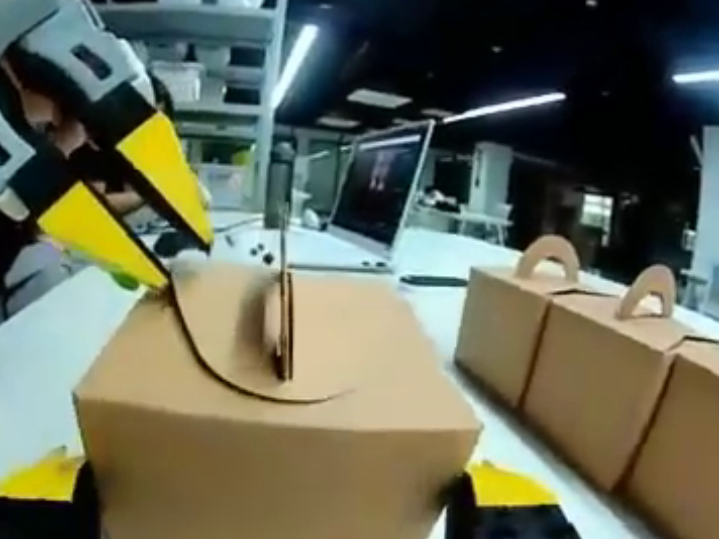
The estimated depth of the surface at (21, 99) from the camera is 12 centimeters.
In the depth comparison of the surface at (483, 366) and the surface at (97, 370), the closer one is the surface at (97, 370).
The distance between the lens and the surface at (104, 93) is 12 centimeters.
Looking at the surface at (303, 21) and the surface at (37, 146), the camera sits closer to the surface at (37, 146).
Seen from the camera, the surface at (324, 370) lies at a depth of 10 centimeters.
The real-world distance between the surface at (324, 370) and the surface at (21, 99) is approximately 16 centimeters.
